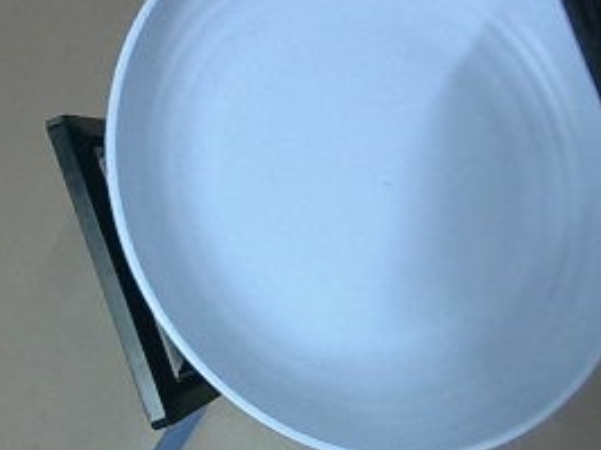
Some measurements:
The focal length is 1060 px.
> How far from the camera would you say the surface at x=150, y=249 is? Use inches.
14.4 in
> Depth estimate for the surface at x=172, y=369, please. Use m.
0.402 m
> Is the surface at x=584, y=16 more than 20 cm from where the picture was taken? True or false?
true
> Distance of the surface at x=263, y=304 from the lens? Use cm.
39.7 cm
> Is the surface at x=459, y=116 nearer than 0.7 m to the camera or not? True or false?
true
